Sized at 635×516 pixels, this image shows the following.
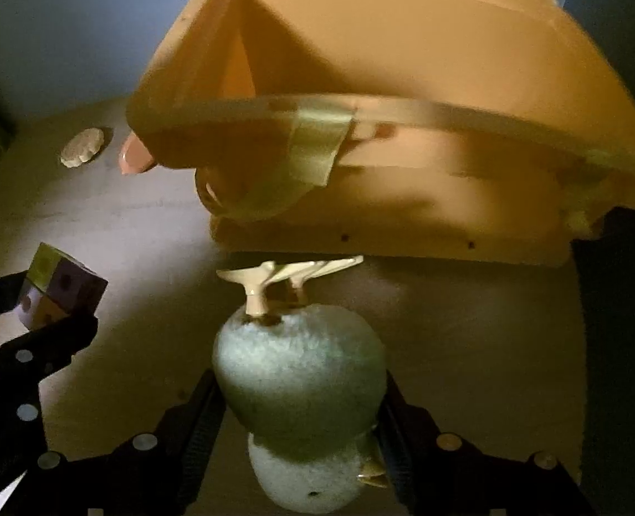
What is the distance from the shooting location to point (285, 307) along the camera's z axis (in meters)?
0.093

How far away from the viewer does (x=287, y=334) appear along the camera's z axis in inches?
3.27

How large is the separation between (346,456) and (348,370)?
26mm

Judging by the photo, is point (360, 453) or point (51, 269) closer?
point (360, 453)

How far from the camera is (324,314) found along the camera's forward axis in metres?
0.091

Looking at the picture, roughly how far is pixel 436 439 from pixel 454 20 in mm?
296

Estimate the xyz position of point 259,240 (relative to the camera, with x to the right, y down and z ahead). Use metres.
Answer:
(-0.040, -0.013, 0.235)

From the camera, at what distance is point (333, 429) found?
0.258ft

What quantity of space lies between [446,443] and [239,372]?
0.182 ft

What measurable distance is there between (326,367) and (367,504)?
146 millimetres

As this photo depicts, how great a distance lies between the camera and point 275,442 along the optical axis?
8.1cm

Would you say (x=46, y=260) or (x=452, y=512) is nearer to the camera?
(x=452, y=512)

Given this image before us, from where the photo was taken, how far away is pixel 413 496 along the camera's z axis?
0.058 metres

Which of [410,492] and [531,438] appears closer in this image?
[410,492]

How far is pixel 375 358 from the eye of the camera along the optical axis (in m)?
0.089

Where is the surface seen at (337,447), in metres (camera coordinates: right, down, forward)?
(0.006, 0.050, 0.081)

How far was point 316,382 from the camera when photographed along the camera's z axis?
0.079m

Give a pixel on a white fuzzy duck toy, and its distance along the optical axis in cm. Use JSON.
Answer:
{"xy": [302, 384], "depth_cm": 7.9}
